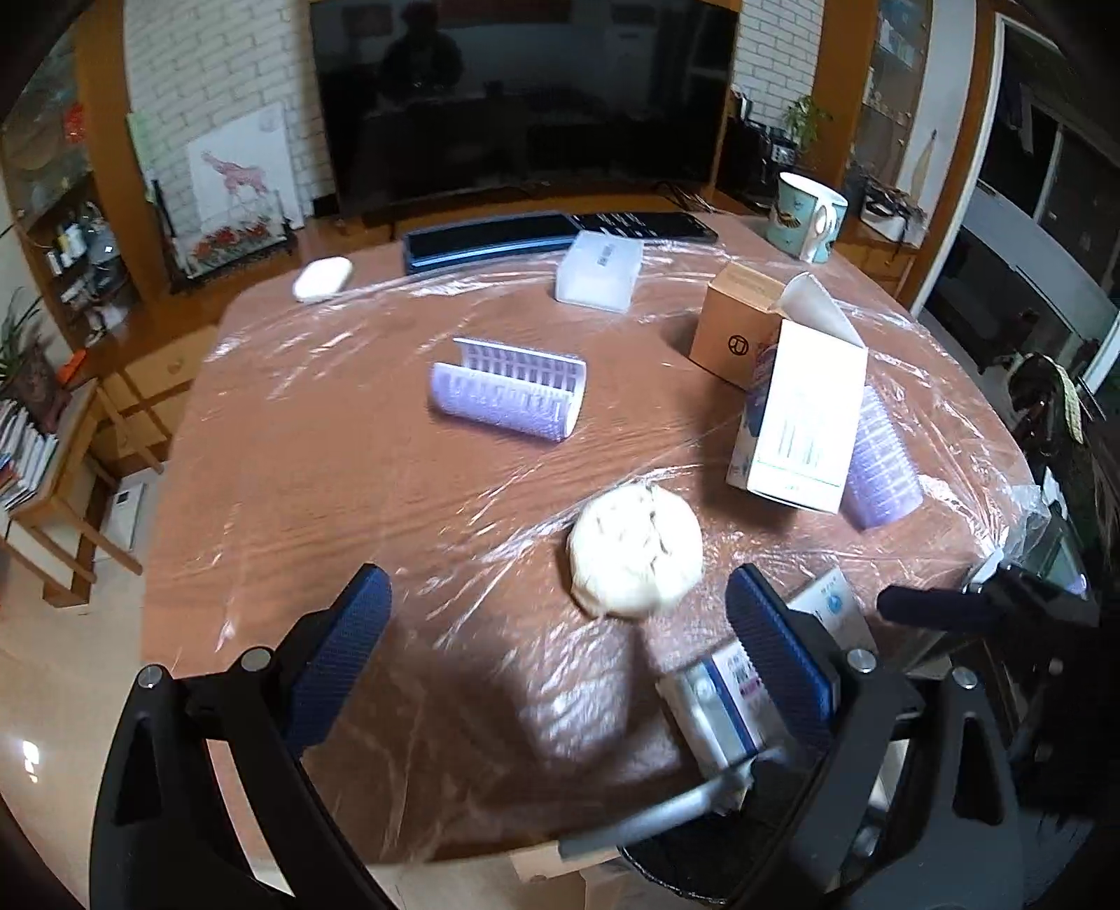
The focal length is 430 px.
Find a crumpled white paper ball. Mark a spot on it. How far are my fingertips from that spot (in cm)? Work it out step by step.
Where the fingertips would meet: at (555, 569), depth ≈ 13.1 cm
Crumpled white paper ball: at (636, 551), depth ≈ 15.7 cm
Ahead = object depth − fingertip depth = 15.7 − 13.1 = 2.6 cm
Right of the fingertips ≈ 3.1 cm
Down from the fingertips ≈ 0.0 cm
Distance = √(ahead² + right² + down²) = √(2.6² + 3.1² + 0.0²) = 4.0 cm
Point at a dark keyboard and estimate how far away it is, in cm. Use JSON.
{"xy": [488, 237], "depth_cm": 32.8}
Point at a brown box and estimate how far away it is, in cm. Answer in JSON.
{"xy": [735, 325], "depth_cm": 22.3}
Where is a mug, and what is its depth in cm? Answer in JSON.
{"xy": [805, 217], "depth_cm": 34.2}
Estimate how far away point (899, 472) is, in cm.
16.8
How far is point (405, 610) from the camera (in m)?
0.162
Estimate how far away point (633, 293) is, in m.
0.305
